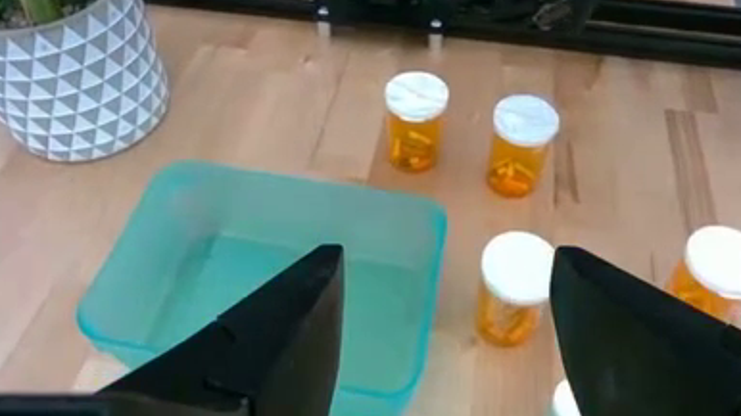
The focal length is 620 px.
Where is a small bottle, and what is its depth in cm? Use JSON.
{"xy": [525, 115], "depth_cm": 43.4}
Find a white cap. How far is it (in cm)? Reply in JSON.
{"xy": [724, 255], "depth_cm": 35.9}
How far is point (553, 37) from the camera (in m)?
0.58
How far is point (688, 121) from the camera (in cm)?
53.0
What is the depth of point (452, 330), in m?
0.40
